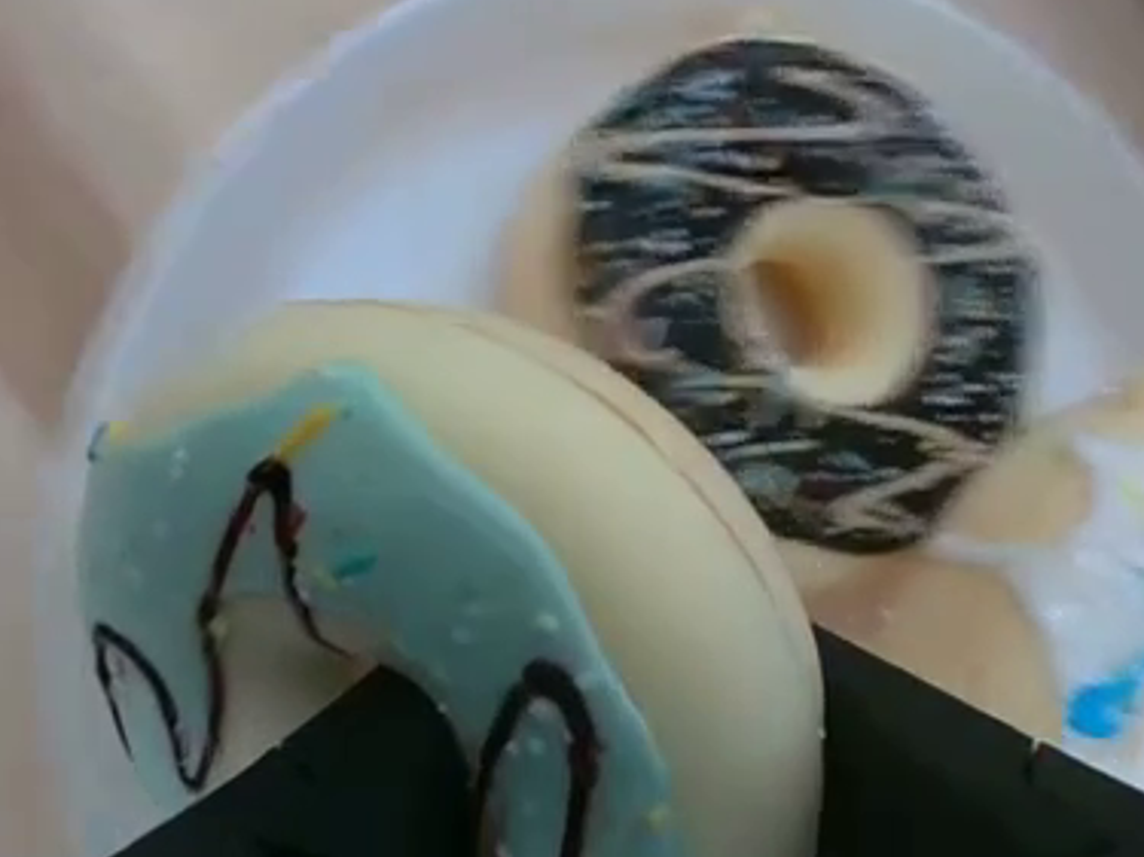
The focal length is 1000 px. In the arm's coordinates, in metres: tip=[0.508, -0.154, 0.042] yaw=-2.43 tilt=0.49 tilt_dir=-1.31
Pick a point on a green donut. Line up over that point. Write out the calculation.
Green donut: at (462, 635)
Where the gripper would land: (624, 662)
Error right in the image: about -0.022 m
Error up in the image: about 0.005 m
Image right, in the arm's axes = (cos(yaw), sin(yaw)) = (cos(-2.43), sin(-2.43)) = (-0.757, -0.653)
Image up, in the arm's axes = (-sin(yaw), cos(yaw)) = (0.653, -0.757)
Move = error right * image right + error up * image up = -0.022 * (-0.757, -0.653) + 0.005 * (0.653, -0.757) = (0.020, 0.011) m
New position = tip + move = (0.508, -0.154) + (0.020, 0.011) = (0.528, -0.143) m
Length of the move = sqrt(0.020^2 + 0.011^2) = 0.023 m
Lined up to begin with (within 0.02 m)? 0.023 >= 0.02, so no
